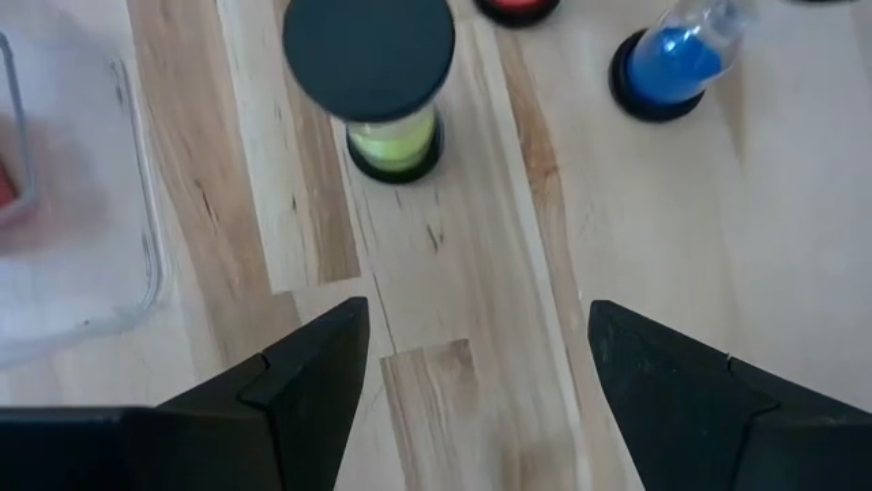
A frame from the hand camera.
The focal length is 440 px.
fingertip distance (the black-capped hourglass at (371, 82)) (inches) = 2.7
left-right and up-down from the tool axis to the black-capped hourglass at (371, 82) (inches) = left by 1.1, up by 2.2
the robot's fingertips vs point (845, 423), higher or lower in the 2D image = higher
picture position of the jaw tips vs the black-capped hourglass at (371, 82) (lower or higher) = lower
